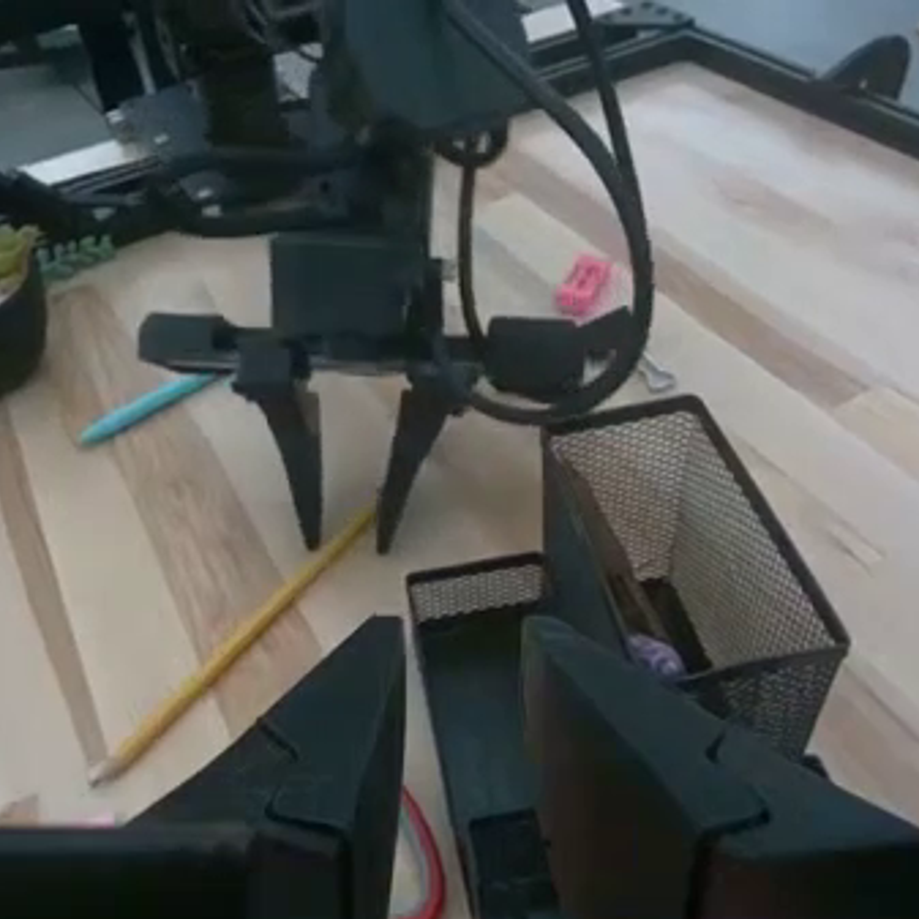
Query: Hit the teal pen at (132,413) from its right side, as seen in the image: would it move toward the picture's middle?
Result: no
Query: Reading this image like a line of Arabic text, which would you reach first, the yellow pencil at (252,628) or the red-handled scissors at (415,898)?
Result: the red-handled scissors
Query: If the yellow pencil at (252,628) were turned to face the red-handled scissors at (415,898), would it be facing to the left or right in the photo?
Result: right
Query: Scanning this photo from top to bottom, which do you reach first, the red-handled scissors at (415,898) or the yellow pencil at (252,628)?
Result: the yellow pencil
Query: Which thirds line would the teal pen at (132,413) have to cross the centre of the frame to reach: right or left?
Result: right
